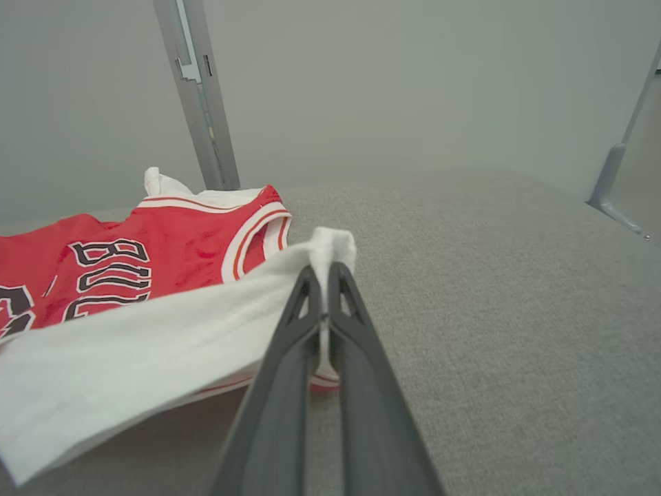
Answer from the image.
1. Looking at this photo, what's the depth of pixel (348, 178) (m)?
Depth: 0.781 metres.
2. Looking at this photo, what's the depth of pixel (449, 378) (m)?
Depth: 0.205 metres.
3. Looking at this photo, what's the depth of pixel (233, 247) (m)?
Depth: 0.288 metres.
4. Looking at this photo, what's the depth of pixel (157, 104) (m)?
Depth: 0.624 metres.
